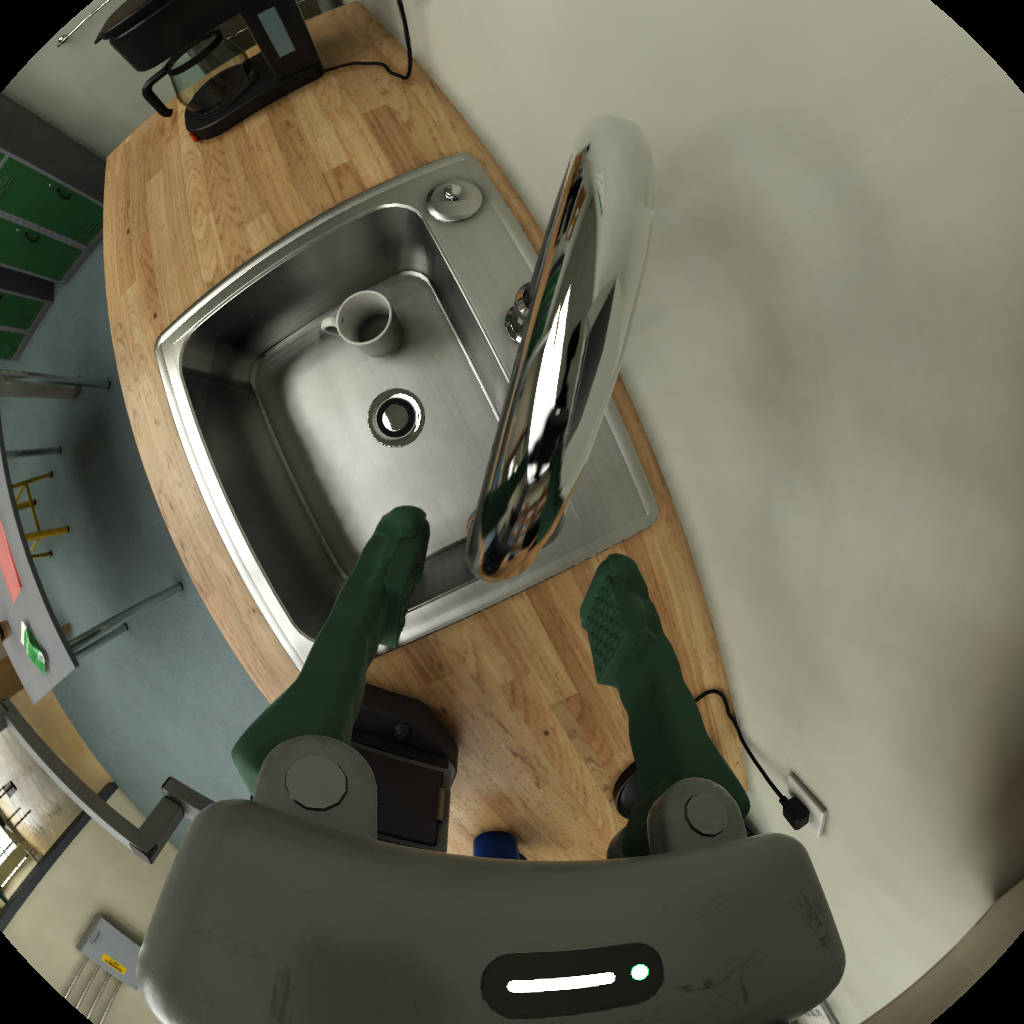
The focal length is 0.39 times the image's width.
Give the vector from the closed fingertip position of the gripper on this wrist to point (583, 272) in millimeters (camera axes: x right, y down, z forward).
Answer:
(15, -67, -67)

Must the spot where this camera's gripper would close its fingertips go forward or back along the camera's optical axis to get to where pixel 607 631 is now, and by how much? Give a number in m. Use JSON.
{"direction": "back", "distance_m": 0.021}

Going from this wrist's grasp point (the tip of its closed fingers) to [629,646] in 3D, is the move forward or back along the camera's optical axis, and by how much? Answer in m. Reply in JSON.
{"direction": "back", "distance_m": 0.033}

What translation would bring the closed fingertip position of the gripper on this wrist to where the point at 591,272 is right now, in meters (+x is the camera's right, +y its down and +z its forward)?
(0.016, -0.067, -0.067)

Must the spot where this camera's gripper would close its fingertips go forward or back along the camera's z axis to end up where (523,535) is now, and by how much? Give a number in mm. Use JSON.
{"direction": "back", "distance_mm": 32}

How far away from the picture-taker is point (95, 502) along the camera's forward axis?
120.9 centimetres

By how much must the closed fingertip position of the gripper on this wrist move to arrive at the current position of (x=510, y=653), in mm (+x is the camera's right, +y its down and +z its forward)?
(-1, 153, 332)

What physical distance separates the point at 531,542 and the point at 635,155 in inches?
4.09

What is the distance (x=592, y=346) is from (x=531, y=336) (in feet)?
0.042

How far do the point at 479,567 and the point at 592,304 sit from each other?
0.285 feet

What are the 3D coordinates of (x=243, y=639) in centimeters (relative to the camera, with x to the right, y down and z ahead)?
(-36.8, 17.5, 44.2)

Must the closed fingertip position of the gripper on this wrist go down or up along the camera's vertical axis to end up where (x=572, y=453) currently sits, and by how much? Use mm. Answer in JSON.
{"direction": "up", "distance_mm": 33}

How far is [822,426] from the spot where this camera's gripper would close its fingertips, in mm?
190

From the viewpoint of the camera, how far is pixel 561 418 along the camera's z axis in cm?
8.0

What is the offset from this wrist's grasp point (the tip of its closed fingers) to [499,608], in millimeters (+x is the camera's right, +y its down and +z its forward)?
(-14, 93, 322)

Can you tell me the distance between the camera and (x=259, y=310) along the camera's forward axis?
43.1 cm

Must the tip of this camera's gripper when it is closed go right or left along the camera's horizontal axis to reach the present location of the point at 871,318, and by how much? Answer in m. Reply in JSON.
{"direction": "right", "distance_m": 0.156}

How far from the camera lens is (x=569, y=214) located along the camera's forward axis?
0.067 meters

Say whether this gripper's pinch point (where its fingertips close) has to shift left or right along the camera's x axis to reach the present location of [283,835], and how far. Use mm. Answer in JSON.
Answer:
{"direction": "left", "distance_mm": 23}

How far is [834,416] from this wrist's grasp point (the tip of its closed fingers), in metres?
0.188
